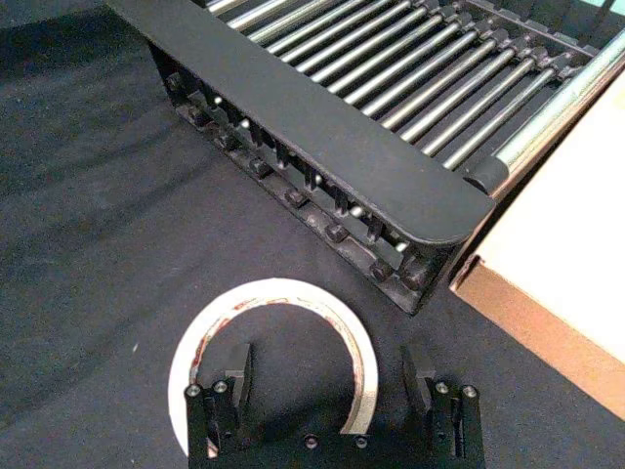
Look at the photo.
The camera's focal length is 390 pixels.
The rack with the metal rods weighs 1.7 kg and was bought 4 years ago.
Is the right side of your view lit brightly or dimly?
Brightly, almost washed out
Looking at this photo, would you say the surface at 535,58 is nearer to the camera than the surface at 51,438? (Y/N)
N.
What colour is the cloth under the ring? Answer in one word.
Black
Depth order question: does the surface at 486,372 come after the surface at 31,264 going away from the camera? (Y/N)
N.
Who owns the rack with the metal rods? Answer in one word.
Unknown
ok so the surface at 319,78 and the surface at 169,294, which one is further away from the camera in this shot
surface at 319,78
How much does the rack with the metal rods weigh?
1.7 kg
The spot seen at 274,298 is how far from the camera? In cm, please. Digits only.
19.4
